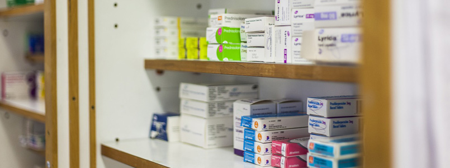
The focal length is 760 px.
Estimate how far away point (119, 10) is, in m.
1.512
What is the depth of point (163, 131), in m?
1.554
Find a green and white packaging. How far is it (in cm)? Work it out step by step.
Location: (223, 35)
Opposite edges: (206, 35), (240, 36)
Span in the image = √((240 − 206)² + (36 − 35)²) = 34 px
True span ≈ 6.1 cm
Distance = focal length × true span ÷ span in the image = 760 × 6.1 ÷ 34 = 136.4 cm
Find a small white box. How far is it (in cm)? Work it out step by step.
Location: (218, 91)
Opposite edges: (179, 92), (258, 91)
Span in the image = √((258 − 179)² + (92 − 91)²) = 79 px
True span ≈ 15.6 cm
Distance = focal length × true span ÷ span in the image = 760 × 15.6 ÷ 79 = 150.1 cm
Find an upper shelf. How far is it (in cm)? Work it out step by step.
Location: (260, 69)
Opposite edges: (145, 63), (356, 74)
Span in the image = √((356 − 145)² + (74 − 63)²) = 211 px
True span ≈ 33.7 cm
Distance = focal length × true span ÷ span in the image = 760 × 33.7 ÷ 211 = 121.4 cm
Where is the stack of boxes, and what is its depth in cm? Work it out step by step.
Location: (211, 112)
Opposite edges: (181, 140), (254, 83)
Span in the image = √((254 − 181)² + (140 − 83)²) = 93 px
True span ≈ 18.1 cm
Distance = focal length × true span ÷ span in the image = 760 × 18.1 ÷ 93 = 147.9 cm
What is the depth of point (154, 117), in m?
1.580
